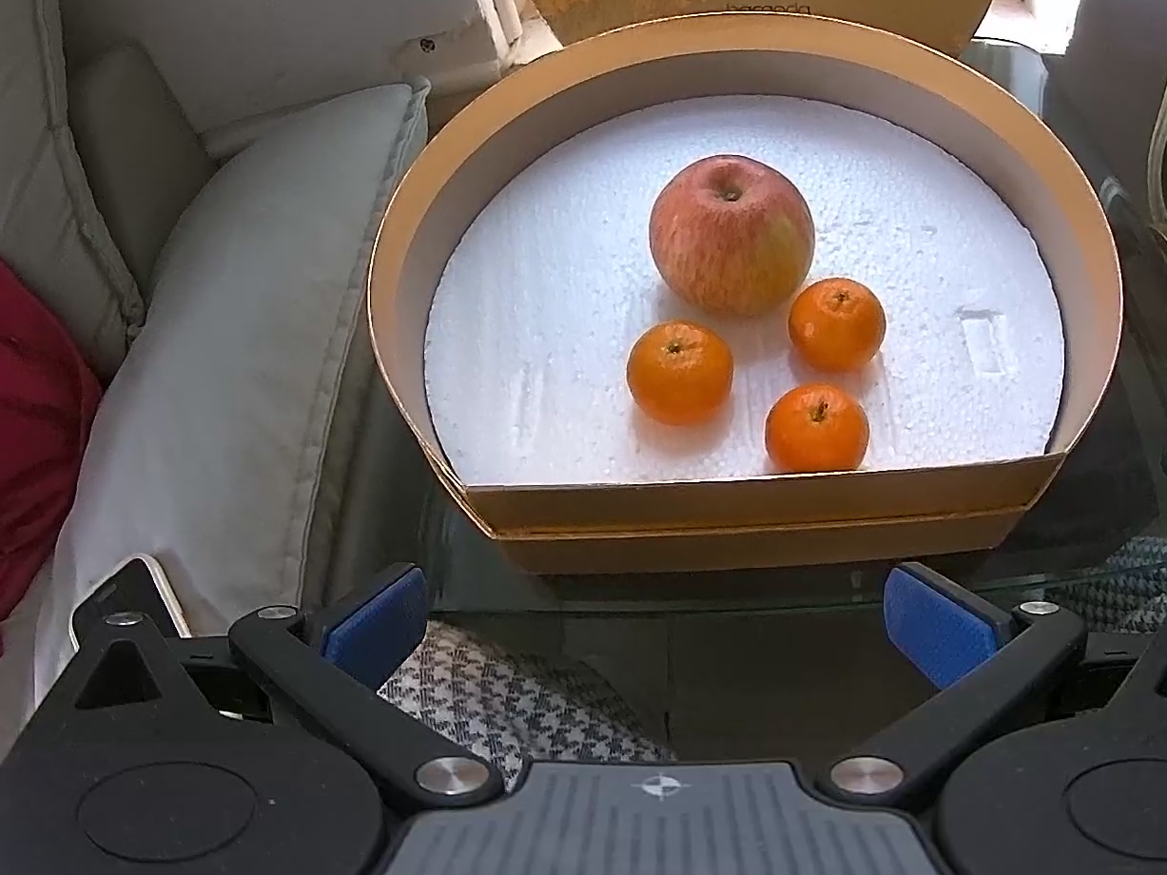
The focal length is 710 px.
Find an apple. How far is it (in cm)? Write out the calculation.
Pixel: (731, 230)
Opposite edges: (673, 177), (790, 294)
Size in the image = sqrt((790 - 673)**2 + (294 - 177)**2) = 165 px
Actual size ~ 8.0 cm
Depth = focal length * actual size / size in the image = 710 * 8.0 / 165 = 34.4 cm
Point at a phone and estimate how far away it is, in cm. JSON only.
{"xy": [140, 587], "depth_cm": 31.0}
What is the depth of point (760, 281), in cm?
32.8
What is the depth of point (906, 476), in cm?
23.8
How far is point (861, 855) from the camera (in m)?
0.048
